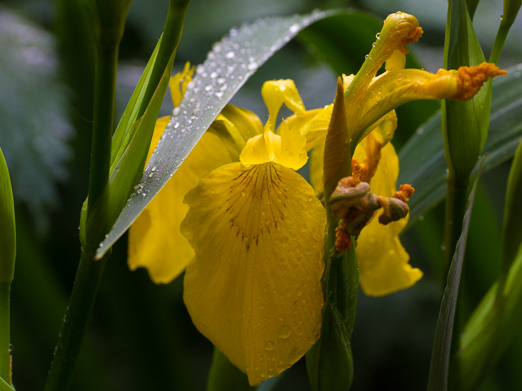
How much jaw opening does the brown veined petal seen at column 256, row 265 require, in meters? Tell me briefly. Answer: 0.031m or so.
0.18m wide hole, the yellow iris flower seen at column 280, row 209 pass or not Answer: Yes.
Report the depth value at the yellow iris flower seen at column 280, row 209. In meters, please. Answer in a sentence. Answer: The yellow iris flower seen at column 280, row 209 sits about 0.154m away.
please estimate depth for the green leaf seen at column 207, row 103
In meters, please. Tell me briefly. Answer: Somewhere near 0.169m.
